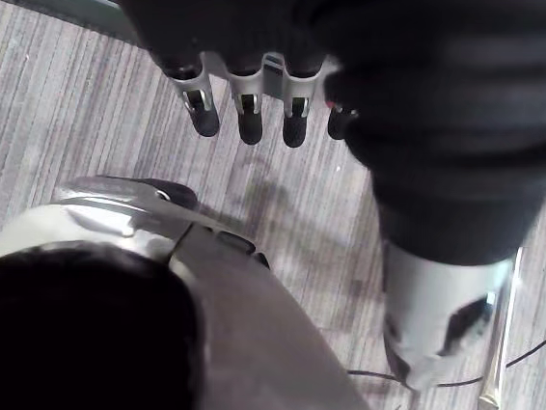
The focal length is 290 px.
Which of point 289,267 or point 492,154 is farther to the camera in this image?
point 289,267

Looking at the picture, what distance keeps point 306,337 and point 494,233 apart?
0.096 meters

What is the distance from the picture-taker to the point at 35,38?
19.62 inches

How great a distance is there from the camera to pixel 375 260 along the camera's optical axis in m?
0.569

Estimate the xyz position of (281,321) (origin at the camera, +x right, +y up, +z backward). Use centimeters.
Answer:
(0.4, -5.6, -13.9)

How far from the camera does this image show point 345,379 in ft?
0.415

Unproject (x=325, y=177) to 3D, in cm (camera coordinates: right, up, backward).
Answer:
(10.0, 5.1, -55.1)

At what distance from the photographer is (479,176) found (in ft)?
0.197

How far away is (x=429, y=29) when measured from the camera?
5.0 centimetres

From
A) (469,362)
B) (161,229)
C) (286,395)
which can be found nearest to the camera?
(286,395)

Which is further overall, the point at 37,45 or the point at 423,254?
the point at 37,45

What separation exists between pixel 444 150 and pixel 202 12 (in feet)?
0.219

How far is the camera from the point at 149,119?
1.715 feet

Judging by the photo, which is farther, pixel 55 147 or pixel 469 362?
pixel 469 362

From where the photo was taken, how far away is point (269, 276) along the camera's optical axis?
0.642 ft

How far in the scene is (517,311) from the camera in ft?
2.059

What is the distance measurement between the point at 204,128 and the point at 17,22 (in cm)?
56.6

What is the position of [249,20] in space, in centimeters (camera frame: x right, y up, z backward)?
(-0.6, 4.6, -7.5)

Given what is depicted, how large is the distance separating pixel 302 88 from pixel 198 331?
0.117m

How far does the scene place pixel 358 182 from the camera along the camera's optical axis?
1.829 feet

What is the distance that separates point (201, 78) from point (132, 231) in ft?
0.329

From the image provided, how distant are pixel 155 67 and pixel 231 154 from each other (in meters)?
0.195

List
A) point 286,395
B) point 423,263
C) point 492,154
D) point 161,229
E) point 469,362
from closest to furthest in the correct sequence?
point 492,154
point 423,263
point 286,395
point 161,229
point 469,362
